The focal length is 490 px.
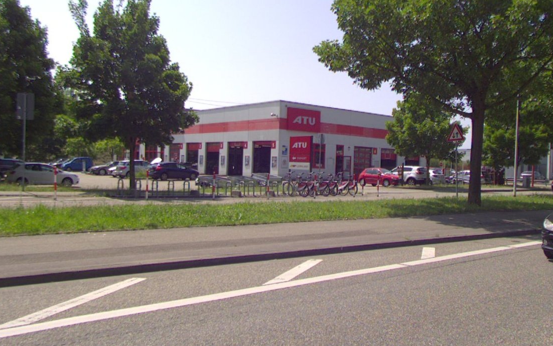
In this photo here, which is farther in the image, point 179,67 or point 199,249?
point 179,67

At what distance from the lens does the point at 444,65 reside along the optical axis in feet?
57.3

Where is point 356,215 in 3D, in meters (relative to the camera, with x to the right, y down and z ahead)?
(2.29, 1.17, 14.11)

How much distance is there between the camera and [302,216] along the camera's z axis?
43.4ft

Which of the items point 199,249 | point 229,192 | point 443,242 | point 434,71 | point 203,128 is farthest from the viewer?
point 203,128

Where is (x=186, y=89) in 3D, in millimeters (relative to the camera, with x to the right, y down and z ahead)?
(-3878, -3470, 21358)

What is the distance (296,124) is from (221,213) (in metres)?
33.5

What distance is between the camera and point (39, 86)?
25.2 meters

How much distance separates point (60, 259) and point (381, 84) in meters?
13.7

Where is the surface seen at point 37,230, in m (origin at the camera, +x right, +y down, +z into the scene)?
(-4.64, 1.07, 9.66)

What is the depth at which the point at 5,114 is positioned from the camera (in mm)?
23232

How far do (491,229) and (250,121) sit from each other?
3709 cm

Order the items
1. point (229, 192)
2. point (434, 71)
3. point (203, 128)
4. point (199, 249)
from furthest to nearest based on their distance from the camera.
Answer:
point (203, 128) > point (229, 192) > point (434, 71) > point (199, 249)

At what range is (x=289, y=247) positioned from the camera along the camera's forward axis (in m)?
9.40

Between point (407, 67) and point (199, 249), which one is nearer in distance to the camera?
point (199, 249)

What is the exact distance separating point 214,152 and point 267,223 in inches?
1845

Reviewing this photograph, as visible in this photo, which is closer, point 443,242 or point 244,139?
point 443,242

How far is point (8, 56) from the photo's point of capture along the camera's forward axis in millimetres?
24619

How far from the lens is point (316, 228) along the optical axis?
456 inches

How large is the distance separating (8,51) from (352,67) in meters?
17.9

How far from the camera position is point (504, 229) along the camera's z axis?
42.4 feet

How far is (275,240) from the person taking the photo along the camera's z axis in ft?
33.0

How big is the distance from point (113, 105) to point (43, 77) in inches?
327
